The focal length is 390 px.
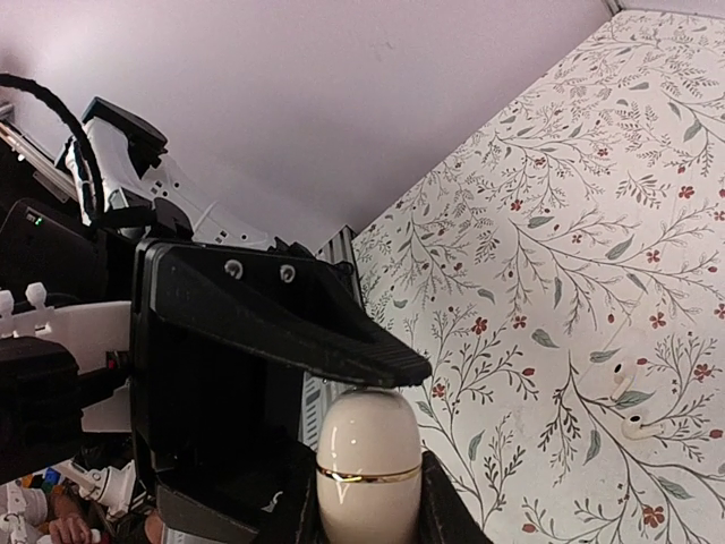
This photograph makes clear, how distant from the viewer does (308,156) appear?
676 mm

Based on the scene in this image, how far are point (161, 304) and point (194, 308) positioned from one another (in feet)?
0.04

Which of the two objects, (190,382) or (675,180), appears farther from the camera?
(675,180)

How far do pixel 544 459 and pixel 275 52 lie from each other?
2.156 feet

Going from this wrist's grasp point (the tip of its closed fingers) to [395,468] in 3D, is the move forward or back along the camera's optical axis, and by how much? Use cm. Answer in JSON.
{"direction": "back", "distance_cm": 2.8}

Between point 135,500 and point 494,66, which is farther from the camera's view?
point 135,500

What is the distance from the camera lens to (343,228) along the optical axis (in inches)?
30.10

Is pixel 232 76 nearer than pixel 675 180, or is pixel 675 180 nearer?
pixel 675 180

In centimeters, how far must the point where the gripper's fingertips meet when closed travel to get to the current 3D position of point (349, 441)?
3.3

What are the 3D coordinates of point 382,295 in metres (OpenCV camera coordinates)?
(0.025, 0.035, 0.533)

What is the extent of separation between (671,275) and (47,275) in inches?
16.10

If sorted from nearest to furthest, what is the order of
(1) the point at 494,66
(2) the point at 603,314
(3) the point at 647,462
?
(3) the point at 647,462 < (2) the point at 603,314 < (1) the point at 494,66

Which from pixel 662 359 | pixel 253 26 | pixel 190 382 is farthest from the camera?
pixel 253 26

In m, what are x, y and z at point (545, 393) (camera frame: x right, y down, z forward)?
(0.148, 0.101, 0.281)

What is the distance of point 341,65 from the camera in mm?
588

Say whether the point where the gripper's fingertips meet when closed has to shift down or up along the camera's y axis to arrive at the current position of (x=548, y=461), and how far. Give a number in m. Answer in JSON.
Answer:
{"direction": "down", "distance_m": 0.092}

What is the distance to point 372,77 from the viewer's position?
606mm

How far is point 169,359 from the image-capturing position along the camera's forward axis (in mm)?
110

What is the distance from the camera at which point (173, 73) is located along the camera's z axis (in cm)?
54.8

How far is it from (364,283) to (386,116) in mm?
303

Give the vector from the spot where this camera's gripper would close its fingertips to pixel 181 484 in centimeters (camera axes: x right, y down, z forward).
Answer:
(-6.2, 1.9, 1.2)

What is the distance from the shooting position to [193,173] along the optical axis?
2.169ft

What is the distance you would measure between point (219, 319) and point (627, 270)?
1.075 ft

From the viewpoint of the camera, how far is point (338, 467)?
65 mm

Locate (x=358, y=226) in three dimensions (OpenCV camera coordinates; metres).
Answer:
(-0.011, -0.087, 0.768)

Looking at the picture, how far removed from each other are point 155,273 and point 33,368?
0.05 metres

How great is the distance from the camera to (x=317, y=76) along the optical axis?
0.59 m
